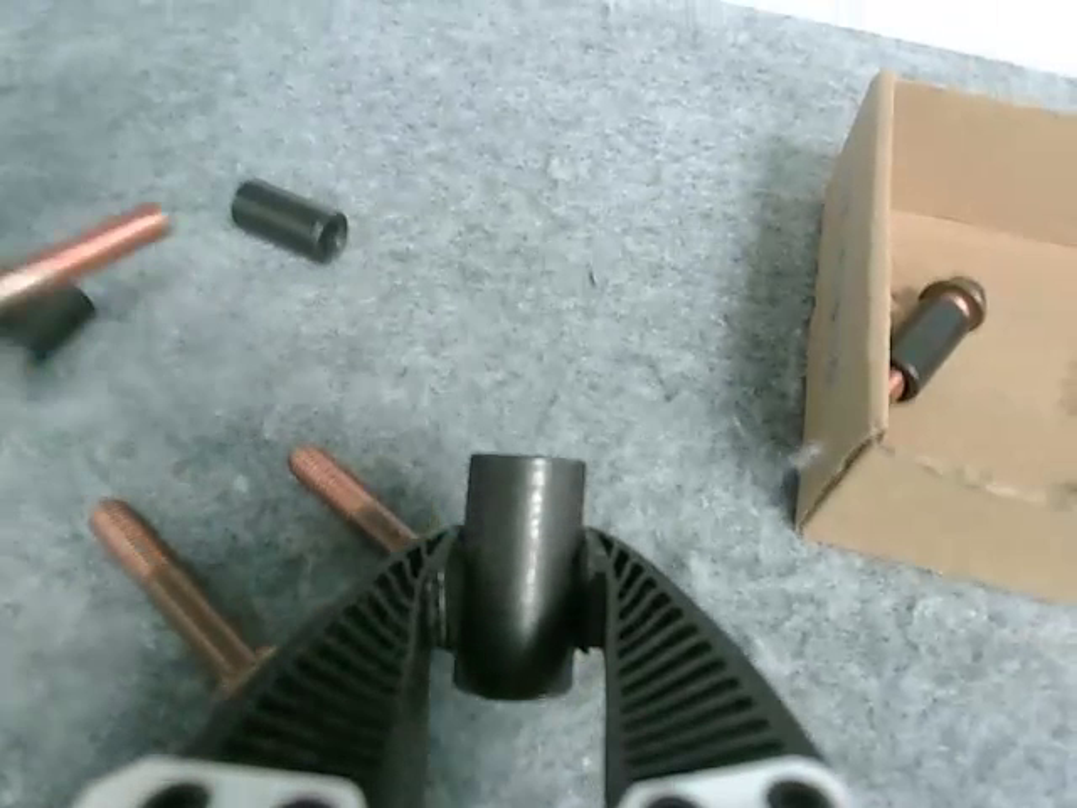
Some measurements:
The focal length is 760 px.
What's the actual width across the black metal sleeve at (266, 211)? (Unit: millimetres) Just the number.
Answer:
16
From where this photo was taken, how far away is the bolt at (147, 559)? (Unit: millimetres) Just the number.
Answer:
180
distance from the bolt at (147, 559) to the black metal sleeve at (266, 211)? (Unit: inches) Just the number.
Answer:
4.7
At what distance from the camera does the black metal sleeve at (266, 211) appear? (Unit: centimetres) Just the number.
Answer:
24.6
